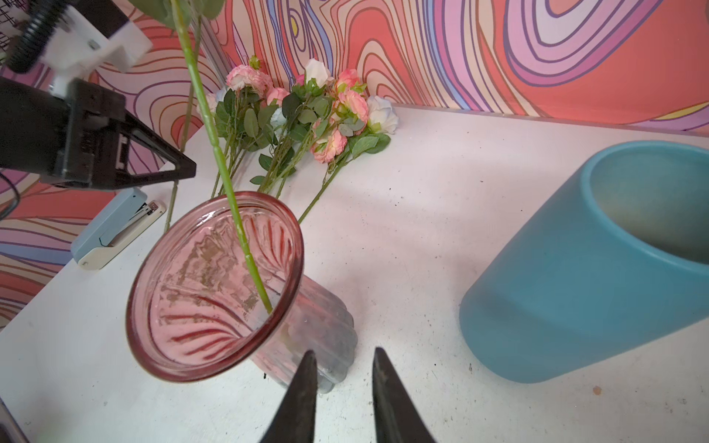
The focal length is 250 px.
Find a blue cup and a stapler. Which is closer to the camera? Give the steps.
Blue cup: at (596, 280), depth ≈ 11.7 cm
Stapler: at (126, 216), depth ≈ 44.4 cm
Comparison: 11.7 < 44.4
Closer to the camera: blue cup
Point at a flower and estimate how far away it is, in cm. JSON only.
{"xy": [382, 117], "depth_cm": 46.3}
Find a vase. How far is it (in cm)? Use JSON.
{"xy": [200, 323], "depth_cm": 14.8}
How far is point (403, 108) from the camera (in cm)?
53.6
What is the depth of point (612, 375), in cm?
24.2
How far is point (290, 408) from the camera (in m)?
0.07
